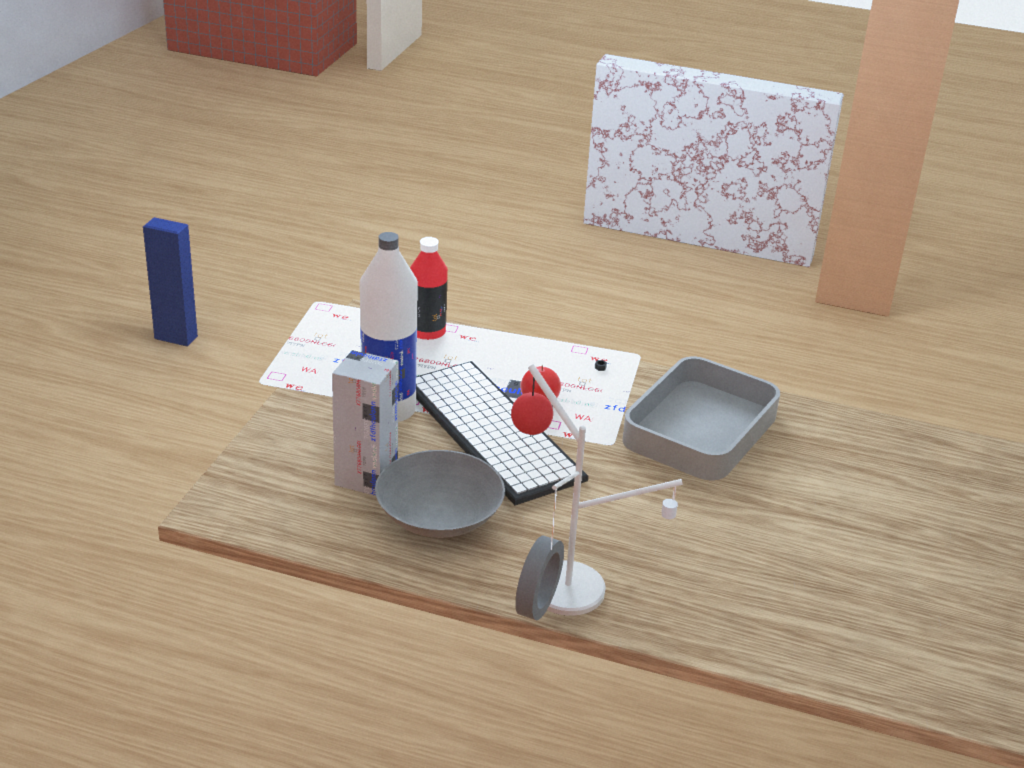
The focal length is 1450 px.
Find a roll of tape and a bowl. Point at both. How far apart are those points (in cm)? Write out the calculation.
Roll of tape: at (539, 577), depth ≈ 183.4 cm
Bowl: at (439, 492), depth ≈ 215.7 cm
Offset in the image plane ≈ 16.5 cm
Depth offset = 215.7 − 183.4 = 32.3 cm
Total distance = √(offset in the image plane² + depth offset²) = √(16.5² + 32.3²) = 36.3 cm
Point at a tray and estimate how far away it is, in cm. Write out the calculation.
Position in the image: (701, 417)
Opposite edges: (644, 393), (758, 439)
Size in pixels = √((758 − 644)² + (439 − 393)²) = 123 px
Actual size ≈ 19.6 cm
Distance from the camera = focal length × actual size ÷ size in pixels = 1450 × 19.6 ÷ 123 = 231.1 cm
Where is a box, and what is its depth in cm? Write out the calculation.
Position in the image: (364, 419)
Opposite edges: (365, 353), (365, 492)
Size in pixels = 492 − 353 = 139 px
Actual size ≈ 21.3 cm
Distance from the camera = focal length × actual size ÷ size in pixels = 1450 × 21.3 ÷ 139 = 222.2 cm
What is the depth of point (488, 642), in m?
2.973
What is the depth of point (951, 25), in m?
3.670
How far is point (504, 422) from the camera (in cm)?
229.8
